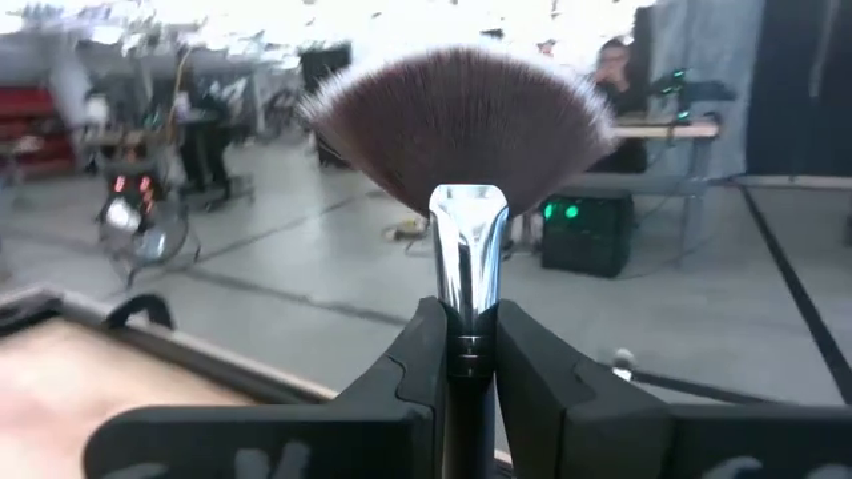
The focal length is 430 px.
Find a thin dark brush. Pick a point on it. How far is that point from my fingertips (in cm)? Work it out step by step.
Where the fingertips would meet: pixel (469, 315), depth ≈ 10.9 cm
Thin dark brush: pixel (462, 113), depth ≈ 10.2 cm
Forward = object depth − fingertip depth = 10.2 − 10.9 = -0.7 cm
Right of the fingertips ≈ -0.2 cm
Down from the fingertips ≈ -4.9 cm
Distance = √(forward² + right² + down²) = √((-0.7)² + (-0.2)² + (-4.9)²) = 5.0 cm
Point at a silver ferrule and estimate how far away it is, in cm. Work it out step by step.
Pixel: (469, 208)
Edge pixels: (468, 185), (468, 375)
Size in the image = 375 − 185 = 190 px
Physical size ≈ 4.4 cm
Depth = focal length × physical size / size in the image = 430 × 4.4 / 190 = 10.0 cm
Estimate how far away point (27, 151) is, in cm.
458.0
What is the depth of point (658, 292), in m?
2.337
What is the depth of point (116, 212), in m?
2.956
